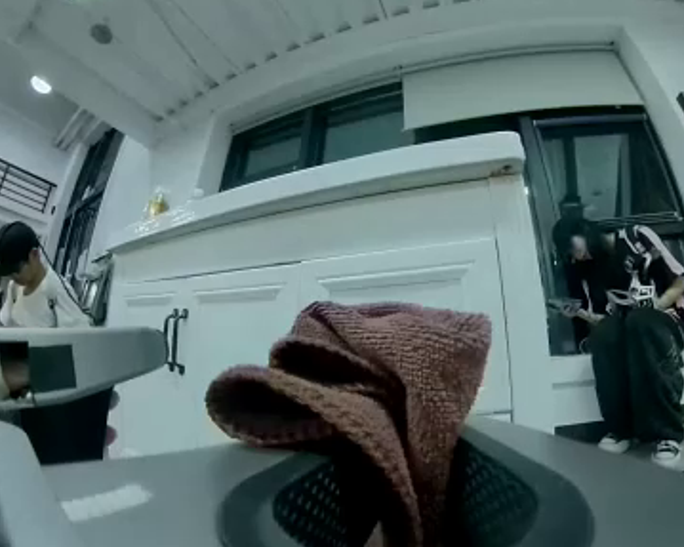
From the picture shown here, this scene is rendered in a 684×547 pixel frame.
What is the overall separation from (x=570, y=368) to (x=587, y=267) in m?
0.48

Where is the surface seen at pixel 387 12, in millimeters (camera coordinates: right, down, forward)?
(221, -1978, 1726)

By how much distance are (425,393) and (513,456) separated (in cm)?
3.1

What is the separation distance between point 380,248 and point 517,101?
1840 millimetres

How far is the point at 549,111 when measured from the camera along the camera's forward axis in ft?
4.51

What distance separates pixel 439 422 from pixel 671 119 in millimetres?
2154

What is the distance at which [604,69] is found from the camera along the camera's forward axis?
1177 mm

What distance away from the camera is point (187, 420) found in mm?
516

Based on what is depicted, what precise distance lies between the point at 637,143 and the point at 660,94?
35.8 centimetres

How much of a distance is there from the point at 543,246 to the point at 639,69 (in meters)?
1.47

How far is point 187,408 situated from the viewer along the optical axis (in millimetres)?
520

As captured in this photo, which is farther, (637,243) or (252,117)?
(252,117)

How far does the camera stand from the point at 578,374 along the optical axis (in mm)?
932

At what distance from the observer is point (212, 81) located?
2551 millimetres

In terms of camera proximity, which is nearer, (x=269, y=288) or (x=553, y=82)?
(x=269, y=288)

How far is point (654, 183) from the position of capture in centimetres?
103.0

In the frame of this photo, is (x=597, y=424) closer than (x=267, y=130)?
Yes

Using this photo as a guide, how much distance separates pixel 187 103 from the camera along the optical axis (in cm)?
283.3

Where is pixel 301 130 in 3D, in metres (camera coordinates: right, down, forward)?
(-0.389, -1.235, 2.425)

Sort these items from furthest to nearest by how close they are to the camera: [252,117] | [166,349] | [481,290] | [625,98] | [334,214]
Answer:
[252,117], [625,98], [166,349], [334,214], [481,290]

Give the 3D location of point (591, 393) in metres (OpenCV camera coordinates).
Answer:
(1.035, 0.540, 0.875)

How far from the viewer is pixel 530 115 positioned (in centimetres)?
144.1

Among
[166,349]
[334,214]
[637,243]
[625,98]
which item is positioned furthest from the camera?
[625,98]
